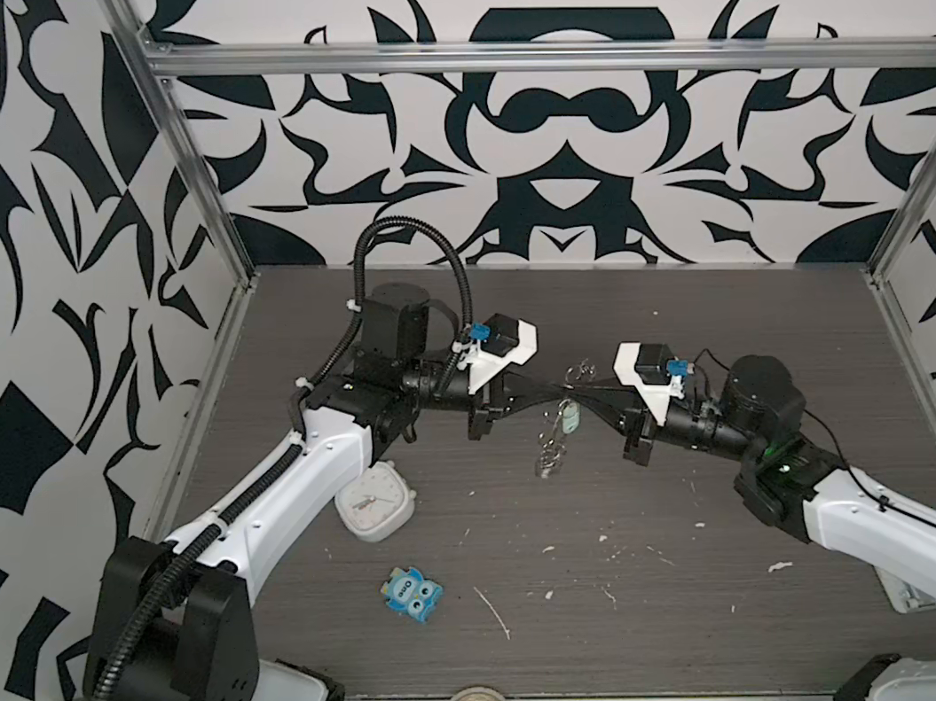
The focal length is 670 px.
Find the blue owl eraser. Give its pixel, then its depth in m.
(409, 591), 0.850 m
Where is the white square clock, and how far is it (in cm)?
(380, 508), 90.5 cm
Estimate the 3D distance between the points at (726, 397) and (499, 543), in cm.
42.6
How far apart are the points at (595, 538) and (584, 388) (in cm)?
30.7
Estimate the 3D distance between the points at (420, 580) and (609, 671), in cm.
25.7
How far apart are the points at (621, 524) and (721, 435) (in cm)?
32.1
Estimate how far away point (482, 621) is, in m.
0.85
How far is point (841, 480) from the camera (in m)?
0.59
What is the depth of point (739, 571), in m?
0.88
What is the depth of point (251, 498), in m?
0.48
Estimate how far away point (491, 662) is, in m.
0.82
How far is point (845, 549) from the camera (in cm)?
57.9
